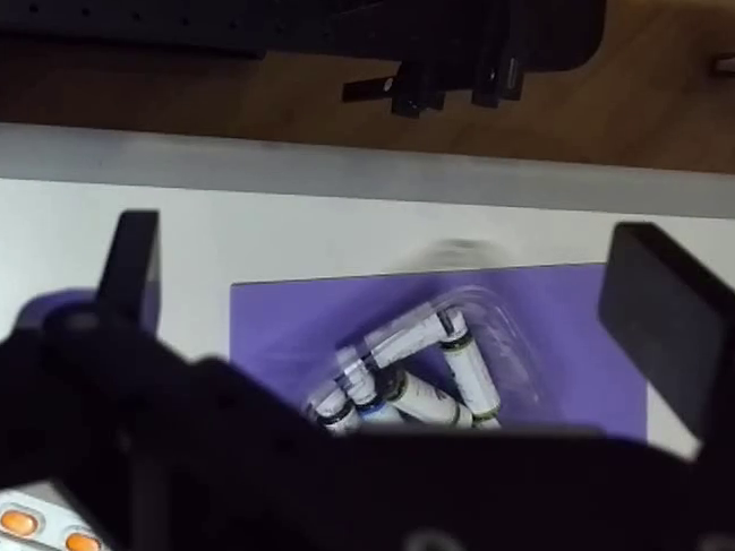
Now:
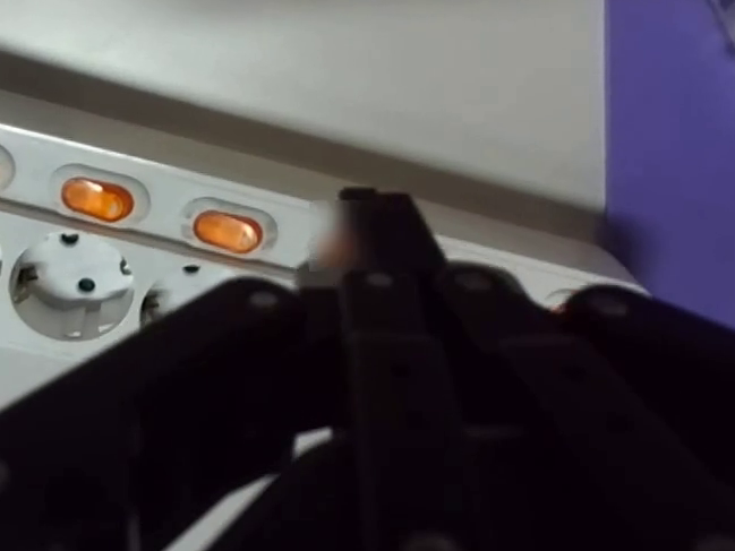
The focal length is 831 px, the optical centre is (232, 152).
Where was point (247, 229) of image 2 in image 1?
[29, 522]
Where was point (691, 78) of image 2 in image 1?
hidden
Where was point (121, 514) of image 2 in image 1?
on the gripper
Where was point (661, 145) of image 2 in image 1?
hidden
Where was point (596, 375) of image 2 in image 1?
on the gripper
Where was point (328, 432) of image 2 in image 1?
on the gripper
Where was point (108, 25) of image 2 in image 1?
out of view
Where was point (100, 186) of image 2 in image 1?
out of view
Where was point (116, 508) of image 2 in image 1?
on the gripper
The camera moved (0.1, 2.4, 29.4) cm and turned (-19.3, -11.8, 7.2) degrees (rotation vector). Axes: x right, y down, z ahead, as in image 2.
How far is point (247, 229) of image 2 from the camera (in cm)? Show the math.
In image 1: (29, 522)
Lens distortion: small
Without the rotation = (29, 522) rotated by (19.3, 11.8, -7.2) degrees = (241, 225)
Shift in x = 241 − 247 = -6 px, too small to triangulate
Depth by eye ≈ 26.4 cm
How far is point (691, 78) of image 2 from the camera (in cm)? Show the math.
In image 1: hidden, so can't triangulate
Depth by eye ≈ 29.0 cm
